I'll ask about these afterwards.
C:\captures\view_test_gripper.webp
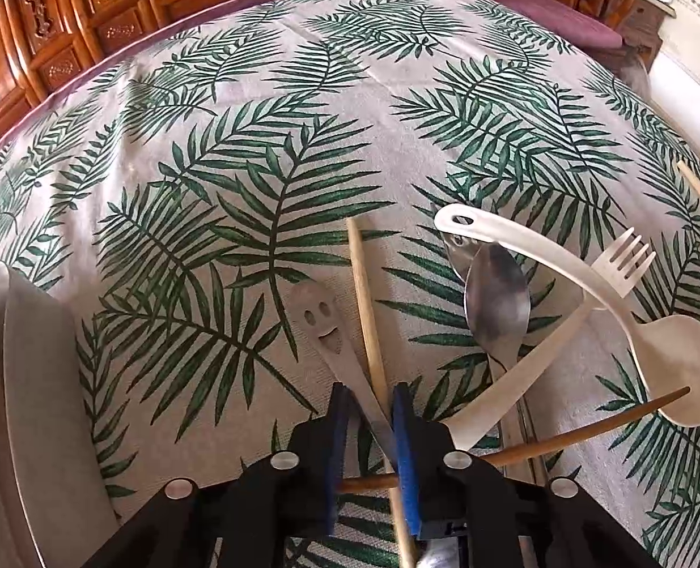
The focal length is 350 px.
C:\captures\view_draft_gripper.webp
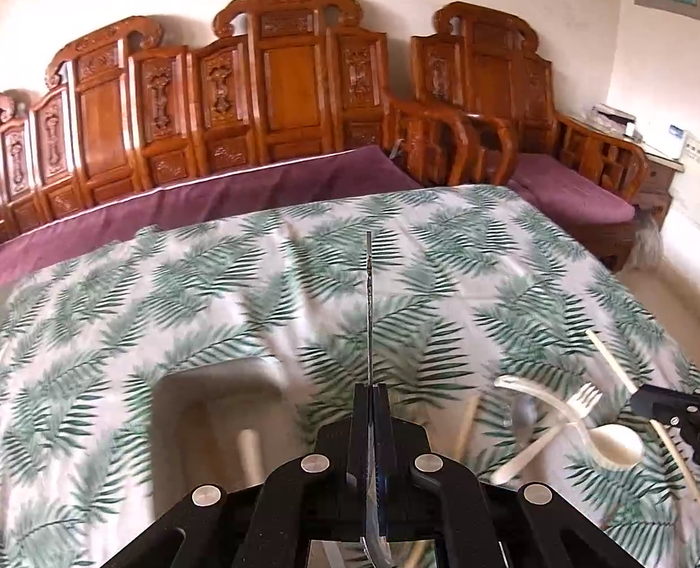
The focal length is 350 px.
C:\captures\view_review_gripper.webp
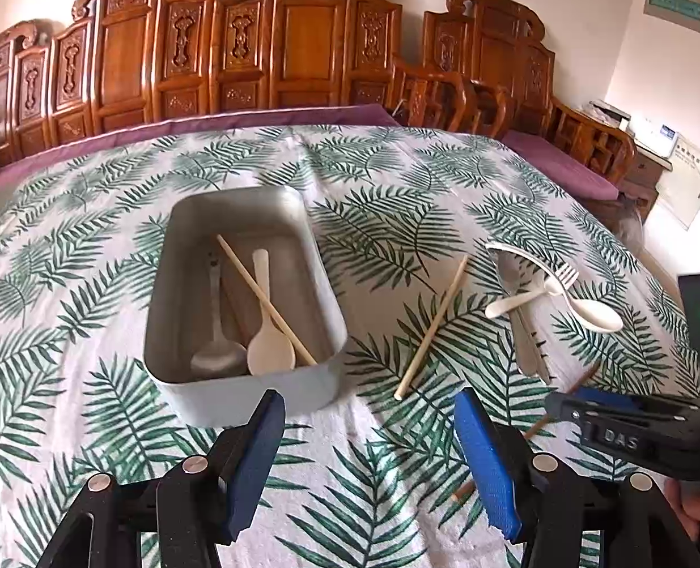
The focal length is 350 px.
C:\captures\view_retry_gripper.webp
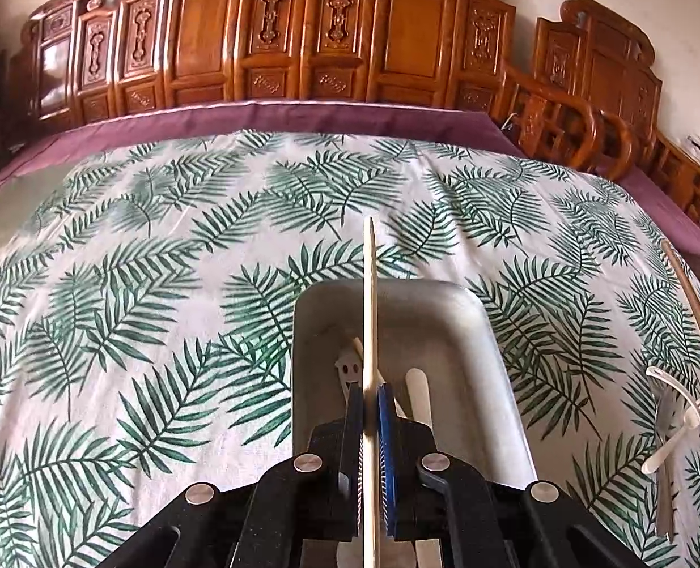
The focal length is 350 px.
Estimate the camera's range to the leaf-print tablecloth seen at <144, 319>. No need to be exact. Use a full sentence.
The camera sees the leaf-print tablecloth seen at <144, 319> at a depth of 0.25 m.

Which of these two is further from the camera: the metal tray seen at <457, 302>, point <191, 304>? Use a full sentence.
Between point <191, 304> and the metal tray seen at <457, 302>, the one that lies farther from the camera is point <191, 304>.

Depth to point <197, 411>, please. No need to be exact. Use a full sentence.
From the viewpoint of this photo, point <197, 411> is 0.21 m away.

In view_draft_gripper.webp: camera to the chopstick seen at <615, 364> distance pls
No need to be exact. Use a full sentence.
The chopstick seen at <615, 364> lies at roughly 0.32 m from the camera.

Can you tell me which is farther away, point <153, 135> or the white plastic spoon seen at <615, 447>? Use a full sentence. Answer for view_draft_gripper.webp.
In terms of distance to the camera, between point <153, 135> and the white plastic spoon seen at <615, 447> the larger belongs to point <153, 135>.

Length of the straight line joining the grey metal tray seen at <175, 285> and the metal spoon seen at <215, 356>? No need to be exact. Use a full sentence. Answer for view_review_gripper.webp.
The direct distance between the grey metal tray seen at <175, 285> and the metal spoon seen at <215, 356> works out to 0.07 m.

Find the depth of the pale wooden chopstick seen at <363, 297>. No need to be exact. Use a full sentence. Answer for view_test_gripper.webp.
The estimated depth of the pale wooden chopstick seen at <363, 297> from the camera is 0.15 m.

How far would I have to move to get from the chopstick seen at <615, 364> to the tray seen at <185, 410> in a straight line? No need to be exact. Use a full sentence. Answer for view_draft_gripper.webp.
The straight-line distance between the chopstick seen at <615, 364> and the tray seen at <185, 410> is 0.48 m.

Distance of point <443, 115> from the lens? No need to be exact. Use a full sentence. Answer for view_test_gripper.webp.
Point <443, 115> lies at roughly 0.20 m from the camera.

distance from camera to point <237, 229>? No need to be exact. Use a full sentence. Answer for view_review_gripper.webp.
By my estimate, point <237, 229> is 0.34 m from the camera.

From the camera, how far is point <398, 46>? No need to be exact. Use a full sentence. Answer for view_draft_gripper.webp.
The distance between the lens and point <398, 46> is 1.09 m.

